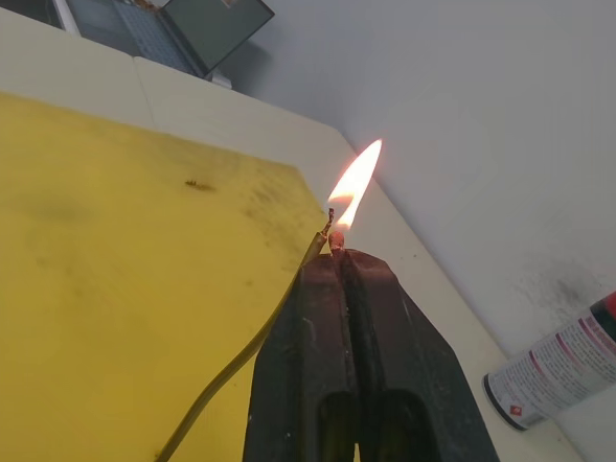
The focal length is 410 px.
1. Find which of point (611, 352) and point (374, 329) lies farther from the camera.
point (611, 352)
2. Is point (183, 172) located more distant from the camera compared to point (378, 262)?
yep
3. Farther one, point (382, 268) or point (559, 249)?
point (559, 249)
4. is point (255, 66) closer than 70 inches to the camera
yep
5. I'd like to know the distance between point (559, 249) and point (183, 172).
approximately 17 inches
